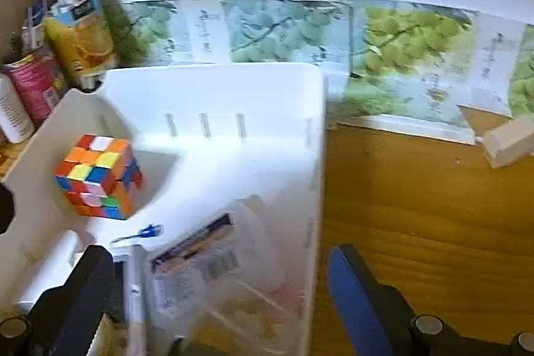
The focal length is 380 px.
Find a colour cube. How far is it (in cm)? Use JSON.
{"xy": [100, 173], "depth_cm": 30.5}
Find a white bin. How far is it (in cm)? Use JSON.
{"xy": [218, 135], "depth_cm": 39.0}
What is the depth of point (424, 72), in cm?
40.4
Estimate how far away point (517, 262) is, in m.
0.226
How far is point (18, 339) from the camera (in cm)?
6.6
